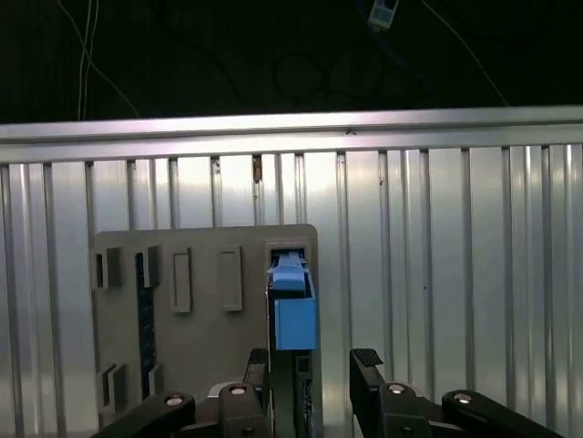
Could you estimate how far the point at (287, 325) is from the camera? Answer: 18.5 centimeters.
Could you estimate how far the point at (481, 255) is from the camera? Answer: 34.8 centimeters.
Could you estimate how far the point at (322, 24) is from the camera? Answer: 115.3 centimeters.
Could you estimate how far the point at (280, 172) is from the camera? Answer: 34.5 centimeters.
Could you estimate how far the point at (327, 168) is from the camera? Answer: 34.5 centimeters.
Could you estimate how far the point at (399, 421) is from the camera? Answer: 9.5 centimeters.
